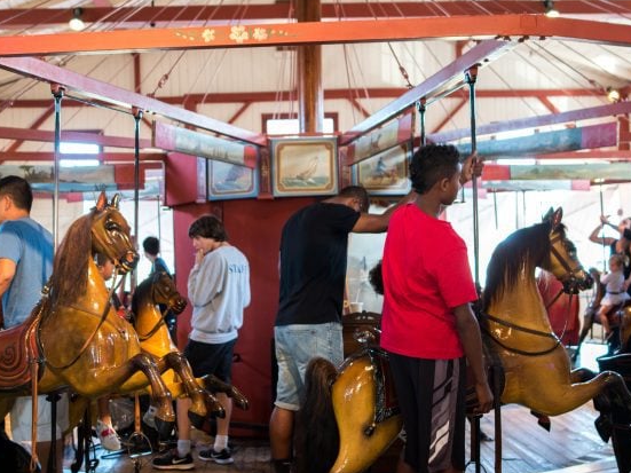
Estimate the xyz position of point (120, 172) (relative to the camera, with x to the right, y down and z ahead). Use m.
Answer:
(-2.10, -0.69, 8.57)

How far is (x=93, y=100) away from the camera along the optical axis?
4.44 metres

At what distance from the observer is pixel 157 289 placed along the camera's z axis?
430 cm

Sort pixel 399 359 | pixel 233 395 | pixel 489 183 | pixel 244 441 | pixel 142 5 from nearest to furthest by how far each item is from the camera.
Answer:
1. pixel 399 359
2. pixel 233 395
3. pixel 244 441
4. pixel 489 183
5. pixel 142 5

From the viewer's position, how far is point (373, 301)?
23.1 feet

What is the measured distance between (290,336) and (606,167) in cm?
638

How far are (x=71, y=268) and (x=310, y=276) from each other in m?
1.19

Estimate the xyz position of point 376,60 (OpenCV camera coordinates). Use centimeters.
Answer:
(132, -386, 1759)

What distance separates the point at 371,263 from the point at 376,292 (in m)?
0.62

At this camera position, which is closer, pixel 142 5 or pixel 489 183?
pixel 489 183

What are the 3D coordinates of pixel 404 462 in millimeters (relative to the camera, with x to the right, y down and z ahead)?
(366, 928, 3335)

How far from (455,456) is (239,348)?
12.2 ft

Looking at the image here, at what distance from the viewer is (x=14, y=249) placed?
13.3 feet

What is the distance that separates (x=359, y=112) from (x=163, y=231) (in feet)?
17.0

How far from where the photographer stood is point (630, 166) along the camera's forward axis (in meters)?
9.49

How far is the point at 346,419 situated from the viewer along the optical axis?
350 centimetres

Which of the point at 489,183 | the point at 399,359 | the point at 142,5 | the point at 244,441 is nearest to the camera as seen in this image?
the point at 399,359

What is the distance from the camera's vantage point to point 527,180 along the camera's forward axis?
9829 millimetres

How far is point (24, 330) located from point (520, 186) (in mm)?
9152

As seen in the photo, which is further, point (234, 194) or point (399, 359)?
point (234, 194)

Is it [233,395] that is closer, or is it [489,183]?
[233,395]

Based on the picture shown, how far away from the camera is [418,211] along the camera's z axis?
131 inches

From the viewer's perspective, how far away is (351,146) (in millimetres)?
6456
